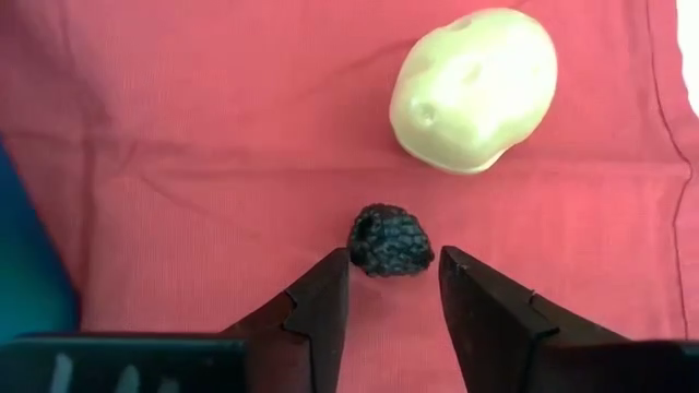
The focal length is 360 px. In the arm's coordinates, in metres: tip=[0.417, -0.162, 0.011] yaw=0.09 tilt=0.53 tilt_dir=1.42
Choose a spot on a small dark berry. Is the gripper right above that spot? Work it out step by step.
Small dark berry: pixel (390, 240)
Spot straight below the gripper: (385, 262)
Gap right in the picture ≈ 0.000 m
Gap up in the picture ≈ 0.006 m
Picture right, in the arm's axes = (cos(yaw), sin(yaw)) = (cos(0.09), sin(0.09)) = (0.996, 0.090)
Picture up, in the arm's axes = (-sin(yaw), cos(yaw)) = (-0.090, 0.996)
Move = gap right × picture right + gap up × picture up = 0.000 × (0.996, 0.090) + 0.006 × (-0.090, 0.996) = (-0.001, 0.006) m
New position = tip + move = (0.417, -0.162) + (-0.001, 0.006) = (0.416, -0.156) m
Distance to move = √((-0.001)² + 0.006²) = 0.006 m
Lined up (within 0.02 m)? 0.006 < 0.02, so yes
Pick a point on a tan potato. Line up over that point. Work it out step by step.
Tan potato: pixel (475, 88)
Spot straight below the gripper: (385, 262)
Gap right in the picture ≈ 0.020 m
Gap up in the picture ≈ 0.046 m
Picture right, in the arm's axes = (cos(yaw), sin(yaw)) = (cos(0.09), sin(0.09)) = (0.996, 0.090)
Picture up, in the arm's axes = (-sin(yaw), cos(yaw)) = (-0.090, 0.996)
Move = gap right × picture right + gap up × picture up = 0.020 × (0.996, 0.090) + 0.046 × (-0.090, 0.996) = (0.016, 0.048) m
New position = tip + move = (0.417, -0.162) + (0.016, 0.048) = (0.433, -0.114) m
Distance to move = √(0.016² + 0.048²) = 0.051 m
Lined up before the move (within 0.02 m)? 0.051 ≥ 0.02, so no
